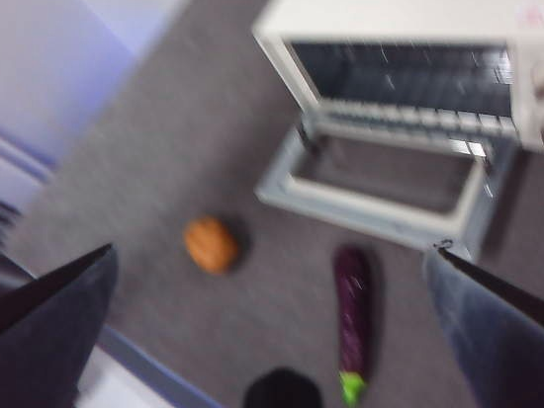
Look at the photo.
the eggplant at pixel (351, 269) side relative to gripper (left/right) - right
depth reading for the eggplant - 51.2 centimeters
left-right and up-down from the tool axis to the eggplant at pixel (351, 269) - 8.6 centimeters right, then 22.0 centimeters down
